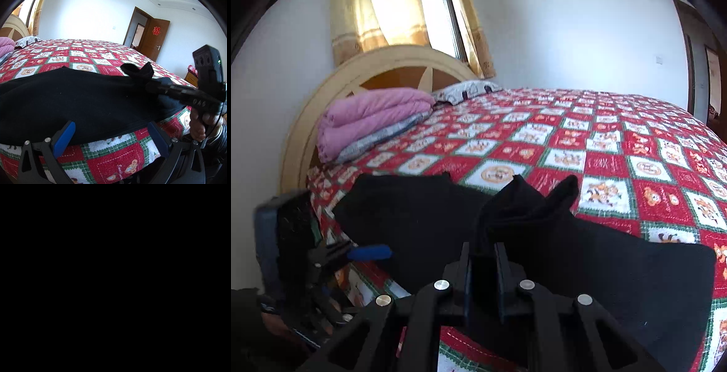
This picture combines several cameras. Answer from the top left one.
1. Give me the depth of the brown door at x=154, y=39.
Approximately 209.8 cm.
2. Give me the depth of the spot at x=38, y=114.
Approximately 9.6 cm.
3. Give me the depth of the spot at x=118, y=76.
Approximately 22.9 cm.
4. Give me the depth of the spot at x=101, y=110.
Approximately 14.4 cm.
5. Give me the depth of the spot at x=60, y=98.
Approximately 13.1 cm.
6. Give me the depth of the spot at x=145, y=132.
Approximately 15.1 cm.
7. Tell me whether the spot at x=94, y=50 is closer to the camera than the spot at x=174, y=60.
Yes.
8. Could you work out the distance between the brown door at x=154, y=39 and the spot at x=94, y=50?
Approximately 265.2 cm.
